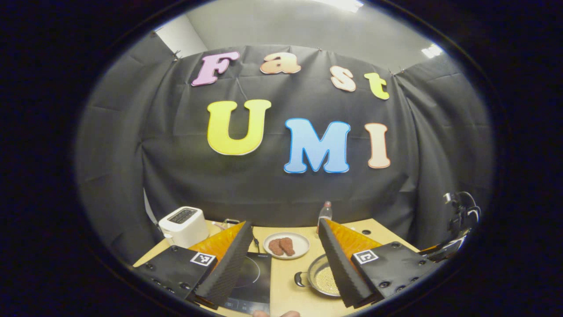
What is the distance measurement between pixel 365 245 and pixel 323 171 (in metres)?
0.681

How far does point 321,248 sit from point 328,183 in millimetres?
406

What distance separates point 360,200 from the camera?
749 millimetres

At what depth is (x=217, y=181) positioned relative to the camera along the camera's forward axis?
0.715 meters

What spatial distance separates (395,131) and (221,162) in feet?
3.789

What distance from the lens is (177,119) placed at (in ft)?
2.198

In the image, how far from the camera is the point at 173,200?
2.310 feet

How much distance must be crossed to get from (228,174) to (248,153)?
6.61 inches

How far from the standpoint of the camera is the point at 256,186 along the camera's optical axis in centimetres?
73.1

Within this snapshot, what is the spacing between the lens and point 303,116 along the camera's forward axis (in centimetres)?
72.8

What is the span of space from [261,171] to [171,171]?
583mm

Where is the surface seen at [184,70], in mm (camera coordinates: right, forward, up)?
(-756, 671, 795)

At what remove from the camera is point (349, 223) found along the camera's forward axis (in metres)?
0.720

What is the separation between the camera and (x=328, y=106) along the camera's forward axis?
0.729m

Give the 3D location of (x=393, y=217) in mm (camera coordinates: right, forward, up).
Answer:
(887, 753, -510)

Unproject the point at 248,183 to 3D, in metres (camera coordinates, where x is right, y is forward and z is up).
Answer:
(-0.173, 0.727, -0.142)

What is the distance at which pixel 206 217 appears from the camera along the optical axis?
741mm

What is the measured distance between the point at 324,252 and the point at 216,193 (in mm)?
668
